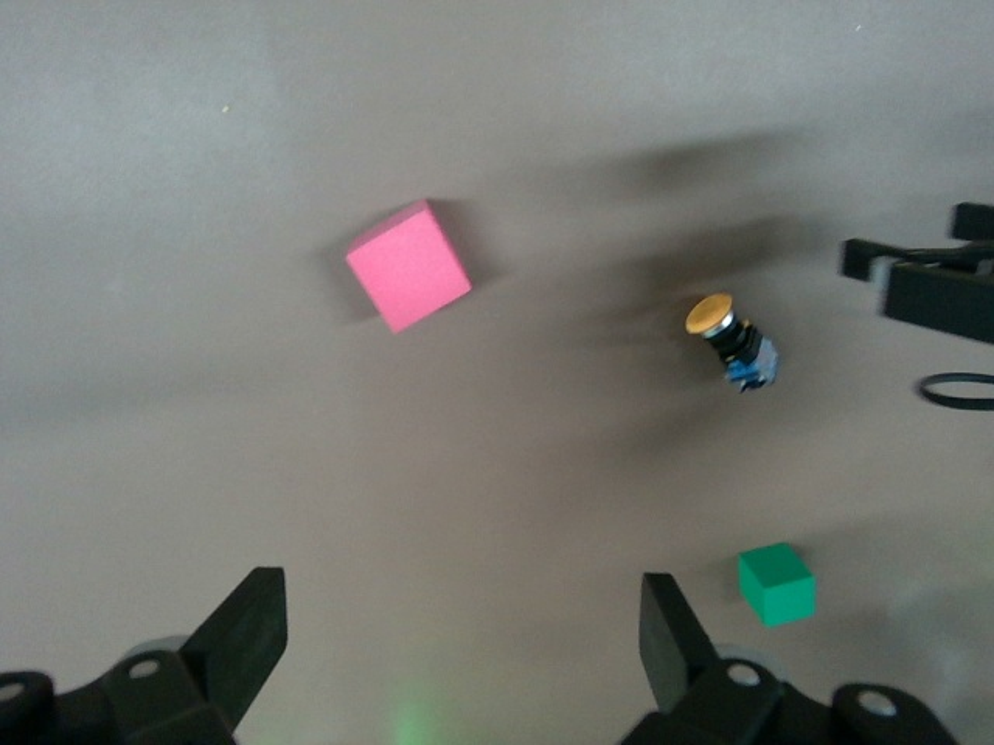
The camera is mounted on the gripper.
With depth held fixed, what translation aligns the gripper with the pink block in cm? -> 4.9 left, 11.1 up
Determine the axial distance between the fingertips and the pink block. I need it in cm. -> 22.8
